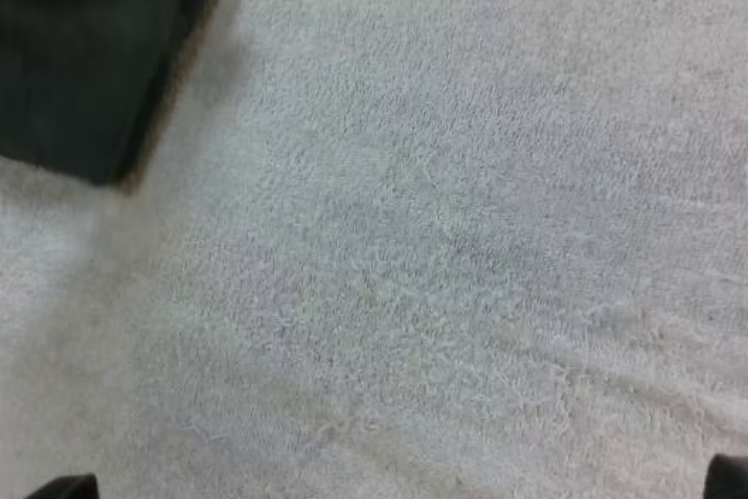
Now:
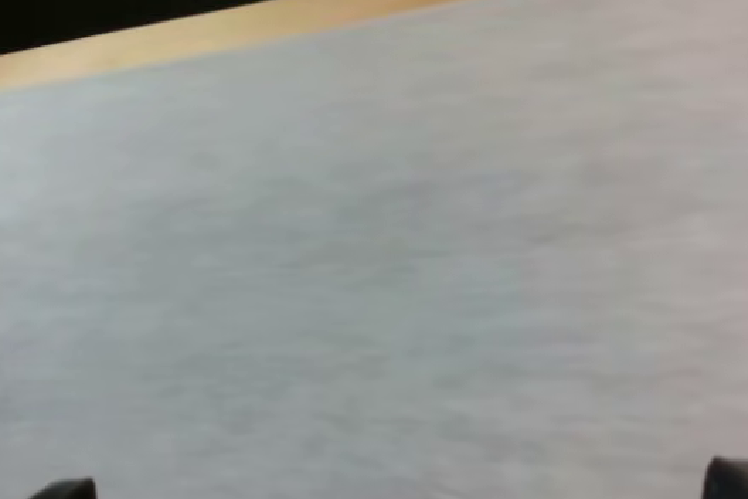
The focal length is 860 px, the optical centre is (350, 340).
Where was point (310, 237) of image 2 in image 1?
out of view
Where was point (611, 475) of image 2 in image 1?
out of view
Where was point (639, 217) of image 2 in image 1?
out of view
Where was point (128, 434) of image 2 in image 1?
[426, 65]
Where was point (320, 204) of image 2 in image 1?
out of view
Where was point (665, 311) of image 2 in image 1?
out of view
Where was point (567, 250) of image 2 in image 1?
out of view
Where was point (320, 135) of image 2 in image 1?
out of view
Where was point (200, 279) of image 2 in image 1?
out of view
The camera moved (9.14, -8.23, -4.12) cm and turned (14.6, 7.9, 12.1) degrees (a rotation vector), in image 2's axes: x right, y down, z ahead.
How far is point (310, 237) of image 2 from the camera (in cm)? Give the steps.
Match in image 1: out of view, so can't triangulate
Estimated depth ≈ 54.5 cm
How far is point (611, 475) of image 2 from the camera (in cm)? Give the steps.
Match in image 1: out of view, so can't triangulate
Estimated depth ≈ 40.0 cm
